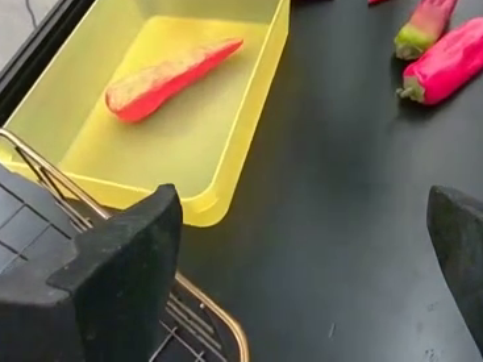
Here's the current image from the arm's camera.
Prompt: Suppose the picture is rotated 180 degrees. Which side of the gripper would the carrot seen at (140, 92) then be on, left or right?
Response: right

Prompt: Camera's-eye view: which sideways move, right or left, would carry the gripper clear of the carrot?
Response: right

